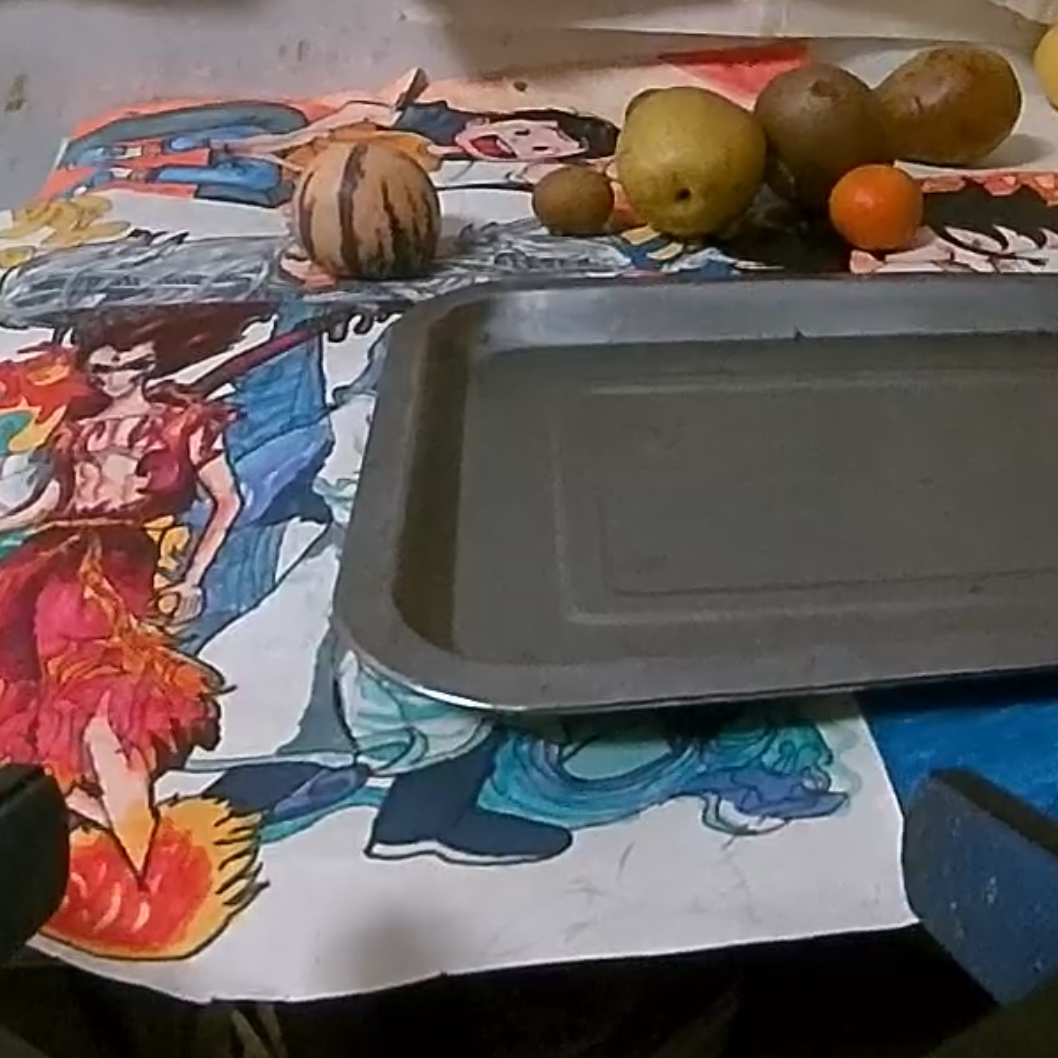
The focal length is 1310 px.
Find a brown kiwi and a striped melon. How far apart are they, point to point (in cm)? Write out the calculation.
Brown kiwi: at (816, 120), depth ≈ 44.9 cm
Striped melon: at (366, 212), depth ≈ 42.5 cm
Offset in the image plane ≈ 16.3 cm
Depth offset = 44.9 - 42.5 = 2.4 cm
Total distance = sqrt(offset in the image plane^2 + depth offset^2) = sqrt(16.3^2 + 2.4^2) = 16.5 cm
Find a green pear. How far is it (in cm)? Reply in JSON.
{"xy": [687, 159], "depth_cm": 43.8}
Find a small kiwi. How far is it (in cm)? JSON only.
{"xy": [573, 200], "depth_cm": 46.7}
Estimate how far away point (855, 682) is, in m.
0.22
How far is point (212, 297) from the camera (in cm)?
42.4
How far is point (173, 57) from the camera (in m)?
0.63
